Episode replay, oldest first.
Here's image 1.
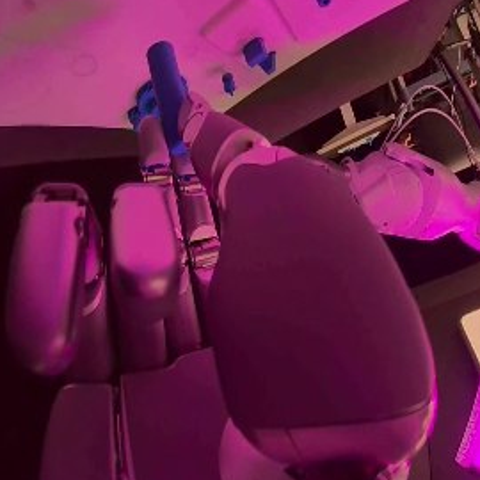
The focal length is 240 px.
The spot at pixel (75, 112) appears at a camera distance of 20.2 cm.
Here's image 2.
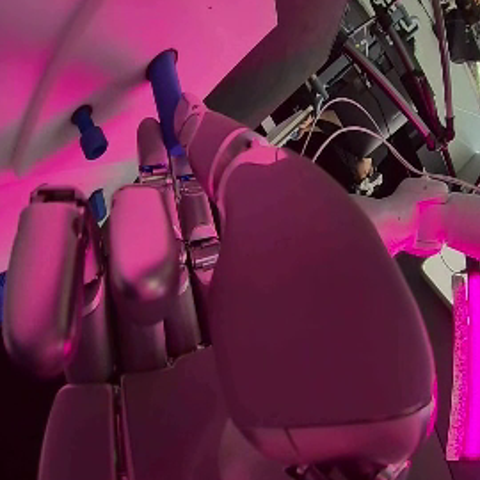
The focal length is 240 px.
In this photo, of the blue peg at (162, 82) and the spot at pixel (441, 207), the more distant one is the spot at pixel (441, 207).
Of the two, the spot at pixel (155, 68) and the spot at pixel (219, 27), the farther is the spot at pixel (219, 27).
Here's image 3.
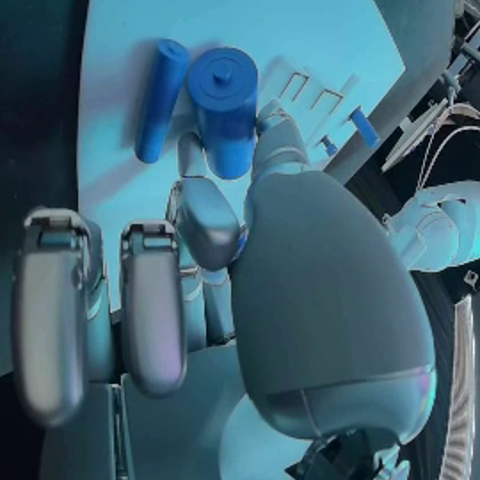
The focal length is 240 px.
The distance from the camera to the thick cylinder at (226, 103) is 9.8 cm.
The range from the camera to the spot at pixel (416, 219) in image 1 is 28.8 cm.
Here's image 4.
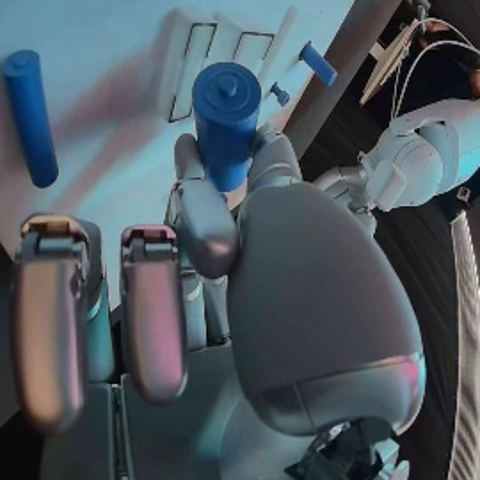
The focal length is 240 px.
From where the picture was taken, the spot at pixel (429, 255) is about 180.8 cm away.
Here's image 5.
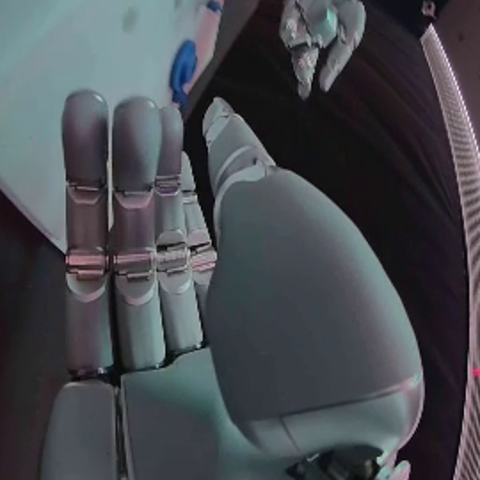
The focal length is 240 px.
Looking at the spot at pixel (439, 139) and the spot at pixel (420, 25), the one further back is the spot at pixel (420, 25).
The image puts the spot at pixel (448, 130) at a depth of 171.5 cm.
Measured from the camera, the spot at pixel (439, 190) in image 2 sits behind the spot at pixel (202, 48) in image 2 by 21.9 cm.
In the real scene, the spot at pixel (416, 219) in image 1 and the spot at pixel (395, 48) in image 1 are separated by 28.2 cm, point to point.
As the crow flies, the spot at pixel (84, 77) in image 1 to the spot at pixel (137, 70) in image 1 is 5.2 cm.
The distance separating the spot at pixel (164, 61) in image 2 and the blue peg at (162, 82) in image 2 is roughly 1.0 cm.
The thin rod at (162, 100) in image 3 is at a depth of 9.1 cm.
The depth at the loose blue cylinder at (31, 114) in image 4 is 6.5 cm.
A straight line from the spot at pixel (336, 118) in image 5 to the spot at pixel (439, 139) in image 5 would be 136.6 cm long.
